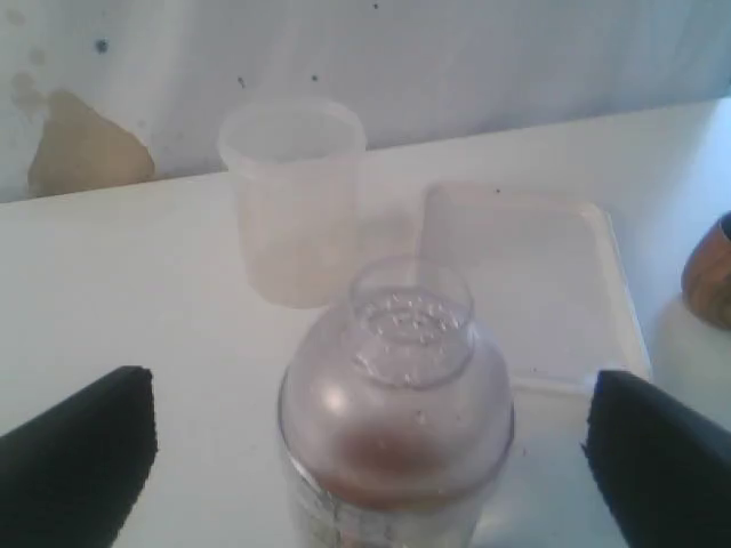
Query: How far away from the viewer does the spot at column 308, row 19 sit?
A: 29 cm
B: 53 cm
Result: B
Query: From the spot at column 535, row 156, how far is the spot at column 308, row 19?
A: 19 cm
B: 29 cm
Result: B
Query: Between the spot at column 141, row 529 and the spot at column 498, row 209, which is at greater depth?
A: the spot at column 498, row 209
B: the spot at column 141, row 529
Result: A
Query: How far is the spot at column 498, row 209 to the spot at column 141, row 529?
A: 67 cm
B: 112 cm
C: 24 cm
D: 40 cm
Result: D
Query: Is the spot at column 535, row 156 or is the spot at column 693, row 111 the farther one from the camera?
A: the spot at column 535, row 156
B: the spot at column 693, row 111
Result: B
